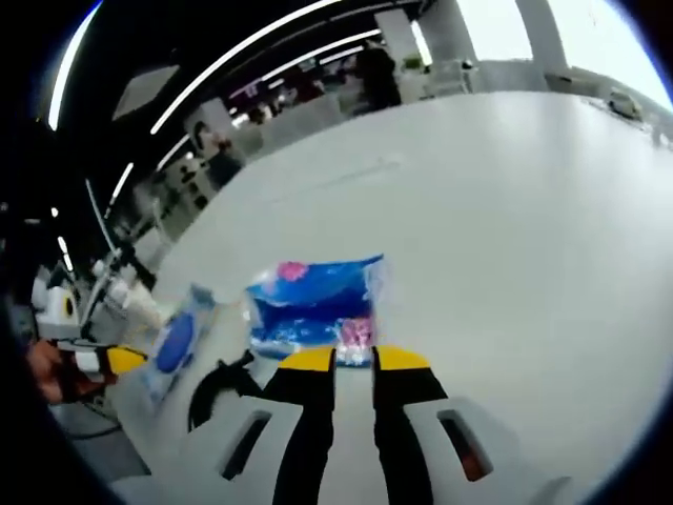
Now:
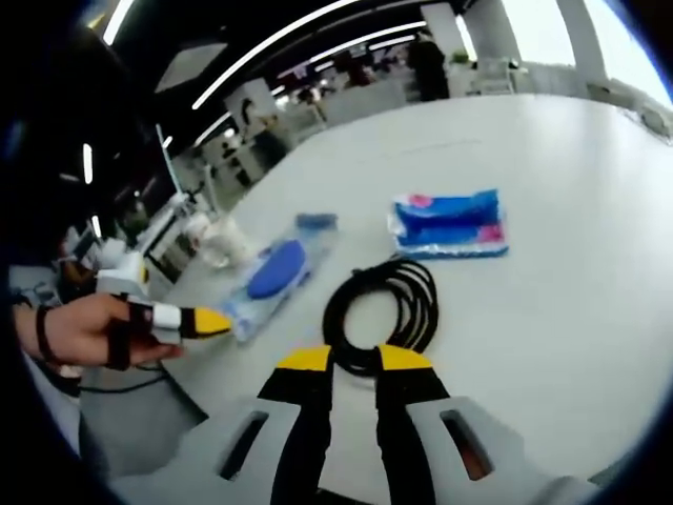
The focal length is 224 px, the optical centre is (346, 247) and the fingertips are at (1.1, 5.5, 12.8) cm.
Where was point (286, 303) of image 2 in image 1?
[177, 381]
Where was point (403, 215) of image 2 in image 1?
[259, 302]
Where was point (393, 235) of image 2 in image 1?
[250, 324]
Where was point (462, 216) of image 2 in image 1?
[320, 305]
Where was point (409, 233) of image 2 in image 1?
[266, 323]
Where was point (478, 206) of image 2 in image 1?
[338, 295]
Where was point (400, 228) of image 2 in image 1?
[255, 318]
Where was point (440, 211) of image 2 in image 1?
[293, 300]
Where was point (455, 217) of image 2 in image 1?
[313, 306]
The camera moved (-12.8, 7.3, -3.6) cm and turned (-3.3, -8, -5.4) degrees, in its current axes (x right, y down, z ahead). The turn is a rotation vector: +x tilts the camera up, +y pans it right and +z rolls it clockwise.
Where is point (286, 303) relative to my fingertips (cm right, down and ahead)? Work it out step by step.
Match in image 1: (177, 381)
Lens distortion: too large to triangulate
Estimated depth ≈ 26.2 cm
Right of the camera ≈ -7.3 cm
Down from the camera ≈ 6.9 cm
From the fingertips = (right, down, depth) − fingertips = (-7.3, 6.9, 26.2) − (1.1, 5.5, 12.8) = (-8.4, 1.4, 13.4) cm
Between the fingers? no
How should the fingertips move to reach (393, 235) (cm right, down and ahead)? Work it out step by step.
Match in image 1: (250, 324)
Lens distortion: too large to triangulate
Estimated depth ≈ 24.9 cm
Right of the camera ≈ 5.4 cm
Down from the camera ≈ -1.4 cm
From the fingertips = (right, down, depth) − fingertips = (5.4, -1.4, 24.9) − (1.1, 5.5, 12.8) = (4.3, -6.9, 12.1) cm
Between the fingers? no
